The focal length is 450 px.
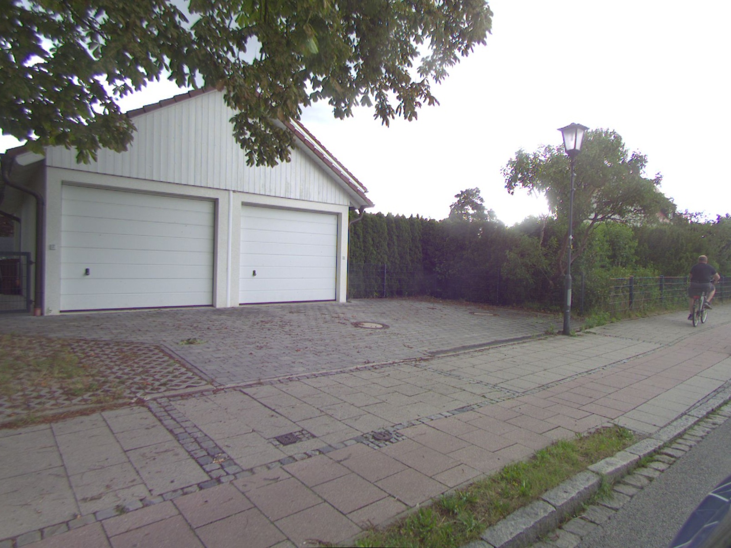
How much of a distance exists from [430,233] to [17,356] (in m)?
12.9

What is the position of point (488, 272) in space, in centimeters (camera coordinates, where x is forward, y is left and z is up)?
(1453, -392, 3)

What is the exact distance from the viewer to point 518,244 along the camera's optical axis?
13.8 m

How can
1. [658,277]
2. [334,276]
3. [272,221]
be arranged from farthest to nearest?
1. [658,277]
2. [334,276]
3. [272,221]

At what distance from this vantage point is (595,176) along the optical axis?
35.1ft

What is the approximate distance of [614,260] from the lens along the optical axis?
50.7 ft

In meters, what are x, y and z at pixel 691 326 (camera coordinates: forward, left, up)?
(10.72, -7.61, -1.18)

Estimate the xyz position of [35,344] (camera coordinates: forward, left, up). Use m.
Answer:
(5.70, 4.19, -0.86)

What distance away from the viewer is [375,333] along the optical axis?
813 centimetres

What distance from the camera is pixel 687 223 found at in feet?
64.4

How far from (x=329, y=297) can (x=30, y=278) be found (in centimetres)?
639

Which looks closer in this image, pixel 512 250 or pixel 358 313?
pixel 358 313

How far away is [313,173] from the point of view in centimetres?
1119

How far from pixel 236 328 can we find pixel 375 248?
25.3 feet

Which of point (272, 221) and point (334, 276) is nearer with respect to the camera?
point (272, 221)

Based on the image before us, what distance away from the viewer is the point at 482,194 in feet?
176

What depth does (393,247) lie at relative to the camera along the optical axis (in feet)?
49.8

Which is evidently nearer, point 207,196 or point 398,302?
point 207,196

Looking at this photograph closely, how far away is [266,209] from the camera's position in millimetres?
10633

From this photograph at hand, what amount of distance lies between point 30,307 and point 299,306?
509 cm

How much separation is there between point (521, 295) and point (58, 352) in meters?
11.9

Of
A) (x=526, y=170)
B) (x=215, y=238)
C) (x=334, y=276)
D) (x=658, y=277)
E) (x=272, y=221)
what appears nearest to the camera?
(x=215, y=238)

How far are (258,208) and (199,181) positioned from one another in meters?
1.53
